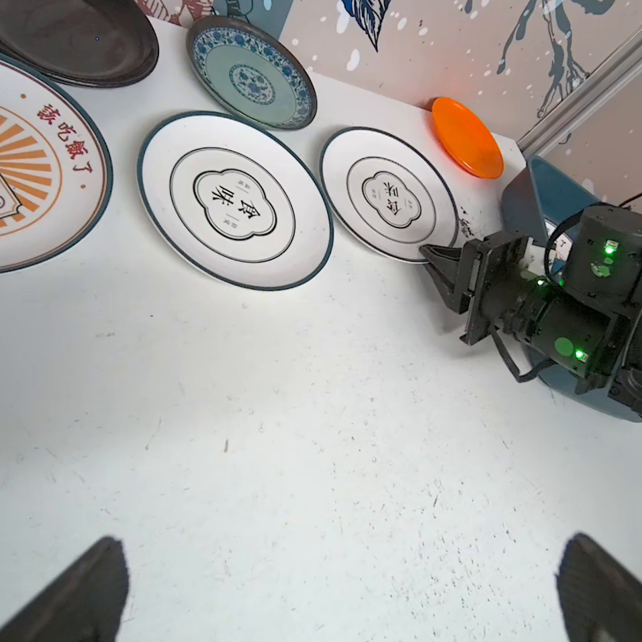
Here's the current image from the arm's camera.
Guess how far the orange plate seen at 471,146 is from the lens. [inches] approx. 28.9 in
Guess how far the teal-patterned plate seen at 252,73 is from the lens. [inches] approx. 20.1 in
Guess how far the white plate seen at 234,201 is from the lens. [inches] approx. 16.4 in
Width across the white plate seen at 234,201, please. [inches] approx. 7.1 in
